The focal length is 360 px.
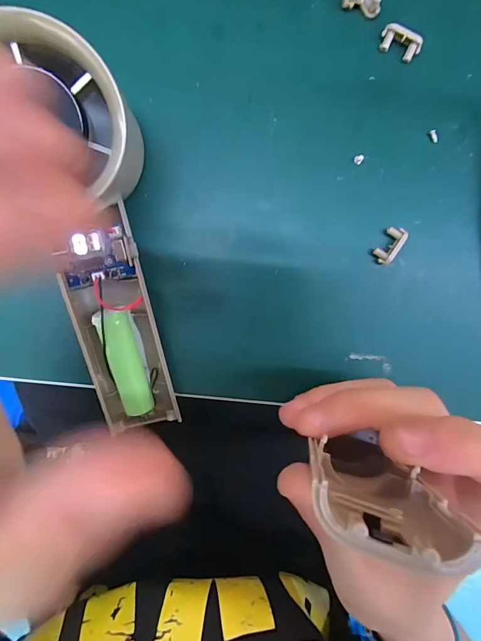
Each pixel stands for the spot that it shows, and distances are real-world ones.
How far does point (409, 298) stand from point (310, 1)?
0.496 ft

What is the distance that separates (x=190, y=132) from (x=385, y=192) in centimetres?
10.0

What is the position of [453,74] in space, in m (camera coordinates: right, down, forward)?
(0.104, -0.120, 0.176)

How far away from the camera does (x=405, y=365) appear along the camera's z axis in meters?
0.195

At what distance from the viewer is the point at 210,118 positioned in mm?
173

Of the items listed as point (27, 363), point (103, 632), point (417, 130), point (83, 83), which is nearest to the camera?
point (83, 83)

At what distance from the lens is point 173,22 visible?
0.170 m

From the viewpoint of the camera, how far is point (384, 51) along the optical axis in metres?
0.172

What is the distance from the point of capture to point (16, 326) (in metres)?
0.147

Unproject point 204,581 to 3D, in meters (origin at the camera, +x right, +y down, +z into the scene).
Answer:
(-0.023, 0.167, 0.230)

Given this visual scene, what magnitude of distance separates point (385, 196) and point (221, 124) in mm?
88

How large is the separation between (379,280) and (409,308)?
22 millimetres

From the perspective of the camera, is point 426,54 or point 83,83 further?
point 426,54

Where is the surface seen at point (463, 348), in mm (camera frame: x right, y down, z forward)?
(120, 15, 193)

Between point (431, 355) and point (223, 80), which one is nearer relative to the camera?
point (223, 80)

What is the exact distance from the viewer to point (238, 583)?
0.757 feet

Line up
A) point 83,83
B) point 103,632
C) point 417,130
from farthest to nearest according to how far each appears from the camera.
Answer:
point 103,632, point 417,130, point 83,83

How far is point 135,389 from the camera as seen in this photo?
6.57 inches

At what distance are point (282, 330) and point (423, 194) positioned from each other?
0.322ft

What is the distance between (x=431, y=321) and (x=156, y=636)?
9.20 inches

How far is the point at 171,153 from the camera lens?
173 mm

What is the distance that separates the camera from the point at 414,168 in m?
0.178
